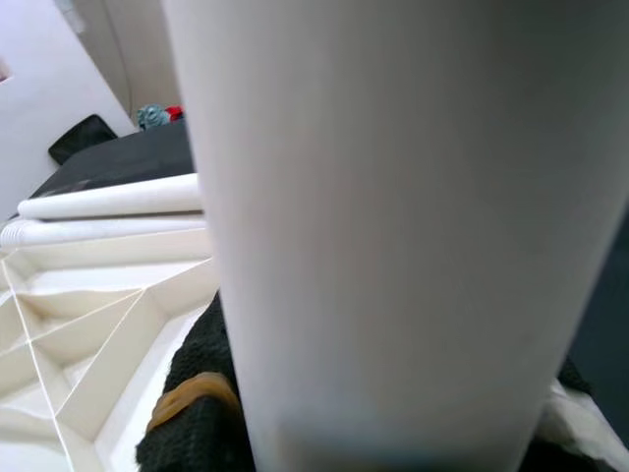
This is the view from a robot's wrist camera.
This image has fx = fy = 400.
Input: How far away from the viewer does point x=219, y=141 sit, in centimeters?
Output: 4.9 cm.
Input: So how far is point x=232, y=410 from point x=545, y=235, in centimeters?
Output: 5.5 cm.
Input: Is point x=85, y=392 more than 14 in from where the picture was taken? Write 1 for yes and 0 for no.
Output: 0
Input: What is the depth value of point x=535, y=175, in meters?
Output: 0.043 m.
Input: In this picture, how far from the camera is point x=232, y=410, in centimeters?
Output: 6.7 cm.
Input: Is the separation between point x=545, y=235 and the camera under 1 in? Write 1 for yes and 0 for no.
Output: 0
